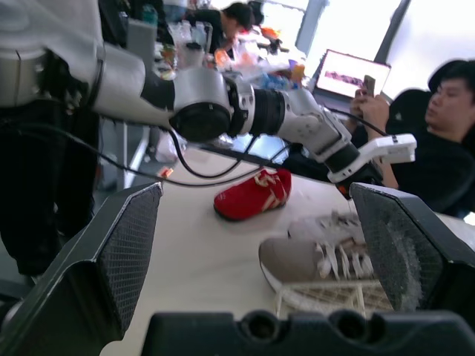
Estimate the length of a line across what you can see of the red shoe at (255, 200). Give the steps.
Real span ≈ 6.7 cm
Endpoints: (248, 179), (260, 213)
Span in pixels = √((260 − 248)² + (213 − 179)²) = 36 px
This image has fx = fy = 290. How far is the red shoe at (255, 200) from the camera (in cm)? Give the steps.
Distance from the camera = focal length × real span / span in pixels = 290 × 6.7 / 36 = 54.0 cm
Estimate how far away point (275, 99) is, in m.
0.358
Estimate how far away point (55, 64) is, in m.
0.250
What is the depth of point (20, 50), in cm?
22.9
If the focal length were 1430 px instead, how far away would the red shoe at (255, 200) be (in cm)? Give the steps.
Distance from the camera = focal length × real span / span in pixels = 1430 × 6.7 / 36 = 266.1 cm
